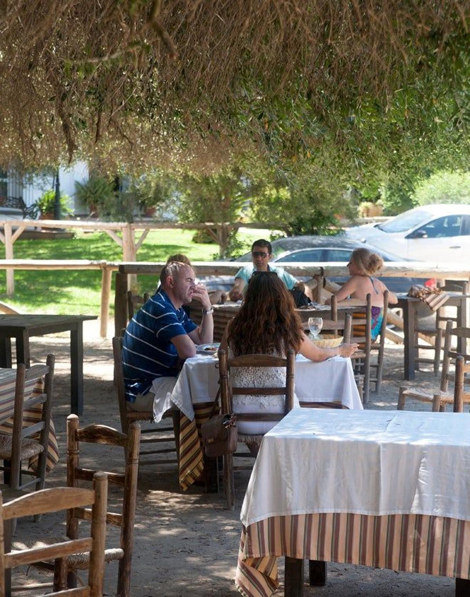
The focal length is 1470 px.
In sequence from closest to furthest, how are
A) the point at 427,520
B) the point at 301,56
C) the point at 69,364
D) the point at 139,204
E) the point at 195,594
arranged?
the point at 427,520
the point at 195,594
the point at 301,56
the point at 69,364
the point at 139,204

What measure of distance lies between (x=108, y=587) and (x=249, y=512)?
141cm

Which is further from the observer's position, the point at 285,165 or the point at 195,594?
the point at 285,165

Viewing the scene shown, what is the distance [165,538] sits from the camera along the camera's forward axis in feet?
26.6

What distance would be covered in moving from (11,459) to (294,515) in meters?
2.48

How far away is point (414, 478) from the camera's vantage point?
17.9 ft

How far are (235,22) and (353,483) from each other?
422 centimetres

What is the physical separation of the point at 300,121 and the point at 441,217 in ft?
61.9

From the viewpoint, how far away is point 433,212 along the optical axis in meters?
30.6

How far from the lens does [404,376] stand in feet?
53.8

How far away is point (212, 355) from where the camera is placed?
32.2ft

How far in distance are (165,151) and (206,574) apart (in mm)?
10913

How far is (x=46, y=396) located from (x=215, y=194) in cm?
2272

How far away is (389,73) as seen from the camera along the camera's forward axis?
9947 mm

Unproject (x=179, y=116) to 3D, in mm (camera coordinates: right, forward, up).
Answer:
(-476, 12542, 1558)

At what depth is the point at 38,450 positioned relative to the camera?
26.7ft

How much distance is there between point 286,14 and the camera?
882cm

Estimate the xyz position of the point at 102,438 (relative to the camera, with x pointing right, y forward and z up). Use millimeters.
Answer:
(-513, 5684, -544)

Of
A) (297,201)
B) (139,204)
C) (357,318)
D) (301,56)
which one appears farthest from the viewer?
(139,204)

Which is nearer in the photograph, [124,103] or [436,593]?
[436,593]

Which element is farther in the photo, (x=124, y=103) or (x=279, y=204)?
(x=279, y=204)

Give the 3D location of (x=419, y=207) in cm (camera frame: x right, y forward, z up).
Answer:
(410, 3271, 203)

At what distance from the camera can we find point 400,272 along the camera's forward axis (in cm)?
1861
